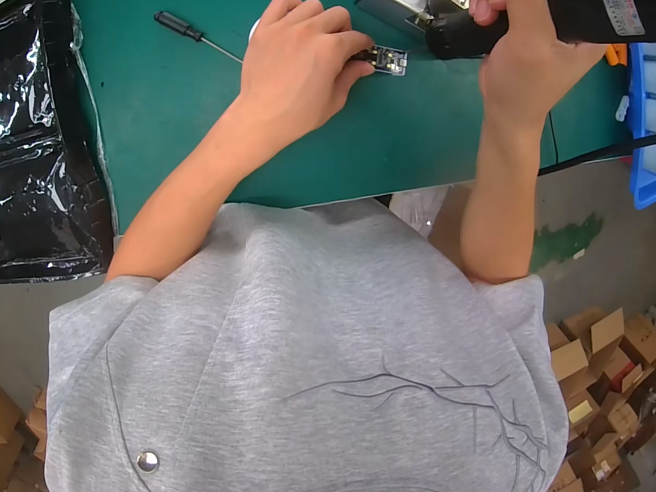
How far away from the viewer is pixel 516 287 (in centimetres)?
29.2

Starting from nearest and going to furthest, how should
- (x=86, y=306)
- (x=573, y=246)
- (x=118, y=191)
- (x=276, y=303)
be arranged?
(x=276, y=303) → (x=86, y=306) → (x=118, y=191) → (x=573, y=246)

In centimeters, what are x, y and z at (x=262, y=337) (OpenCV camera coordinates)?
(-4.2, 6.0, 20.8)

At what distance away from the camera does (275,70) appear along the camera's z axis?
0.714 ft

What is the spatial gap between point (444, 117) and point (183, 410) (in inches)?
14.74

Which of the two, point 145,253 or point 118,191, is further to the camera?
point 118,191

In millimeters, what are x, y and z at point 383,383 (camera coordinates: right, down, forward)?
(38, 94, 211)

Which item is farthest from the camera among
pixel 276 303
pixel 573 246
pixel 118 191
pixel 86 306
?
pixel 573 246

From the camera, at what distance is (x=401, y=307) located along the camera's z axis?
275mm

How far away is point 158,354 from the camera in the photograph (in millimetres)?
207

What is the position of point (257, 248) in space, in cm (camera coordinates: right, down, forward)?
(-6.0, 0.3, 27.8)

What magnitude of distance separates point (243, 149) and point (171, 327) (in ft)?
0.488

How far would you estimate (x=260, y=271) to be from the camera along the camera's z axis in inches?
10.07

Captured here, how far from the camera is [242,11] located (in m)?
0.271

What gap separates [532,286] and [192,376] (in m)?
0.311

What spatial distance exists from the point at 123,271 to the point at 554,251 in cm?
186.4

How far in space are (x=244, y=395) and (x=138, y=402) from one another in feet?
0.241

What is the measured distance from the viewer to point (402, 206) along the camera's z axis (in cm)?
119.5

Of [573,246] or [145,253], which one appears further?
[573,246]

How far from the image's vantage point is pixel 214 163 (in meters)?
0.248

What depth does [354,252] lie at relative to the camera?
0.356 m

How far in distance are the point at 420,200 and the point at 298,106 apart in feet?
3.273
